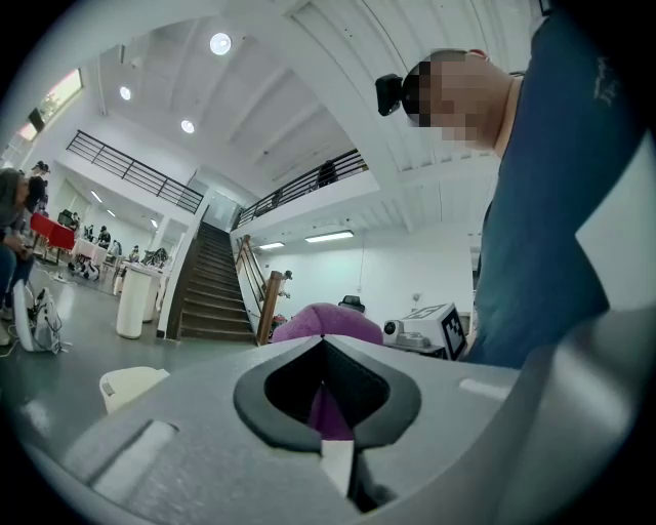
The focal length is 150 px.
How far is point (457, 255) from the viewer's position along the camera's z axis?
2113 millimetres

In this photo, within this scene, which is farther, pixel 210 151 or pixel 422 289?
pixel 210 151

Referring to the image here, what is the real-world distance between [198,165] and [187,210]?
1954 millimetres

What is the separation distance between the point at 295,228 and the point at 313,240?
709mm

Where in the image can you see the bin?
[132,386]

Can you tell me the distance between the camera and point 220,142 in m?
4.425

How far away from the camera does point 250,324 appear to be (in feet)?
8.329

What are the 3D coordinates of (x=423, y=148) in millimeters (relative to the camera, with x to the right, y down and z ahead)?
(1098, -1284, 1346)

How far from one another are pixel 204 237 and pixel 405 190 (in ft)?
17.162

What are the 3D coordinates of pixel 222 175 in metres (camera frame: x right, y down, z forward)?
(-4.188, -3.467, 5.094)

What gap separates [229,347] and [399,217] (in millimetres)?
3528

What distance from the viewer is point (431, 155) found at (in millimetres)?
1398

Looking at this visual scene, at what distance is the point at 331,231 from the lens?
370.7 centimetres

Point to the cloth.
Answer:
[329, 320]

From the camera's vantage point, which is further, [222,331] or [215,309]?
[215,309]

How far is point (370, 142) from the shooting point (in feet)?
4.393

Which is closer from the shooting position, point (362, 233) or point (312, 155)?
point (362, 233)

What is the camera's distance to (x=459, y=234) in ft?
7.123

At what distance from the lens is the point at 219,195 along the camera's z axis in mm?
5719
